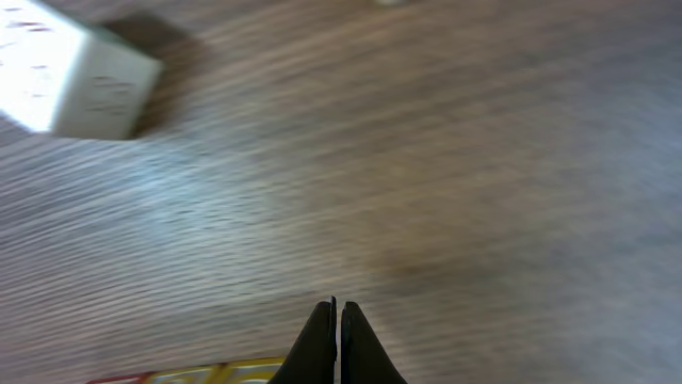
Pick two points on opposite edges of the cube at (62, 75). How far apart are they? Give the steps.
Real span ≈ 3.1 cm
Endpoints: (39, 131), (85, 24)
Span in pixels = √((85 − 39)² + (131 − 24)²) = 116 px
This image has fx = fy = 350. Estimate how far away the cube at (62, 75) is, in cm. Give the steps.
Distance from the camera = focal length × real span / span in pixels = 350 × 3.1 / 116 = 9.4 cm
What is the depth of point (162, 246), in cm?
12.5
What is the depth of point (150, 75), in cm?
11.4
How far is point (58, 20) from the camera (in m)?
0.087
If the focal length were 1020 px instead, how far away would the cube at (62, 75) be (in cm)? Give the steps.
Distance from the camera = focal length × real span / span in pixels = 1020 × 3.1 / 116 = 27.3 cm
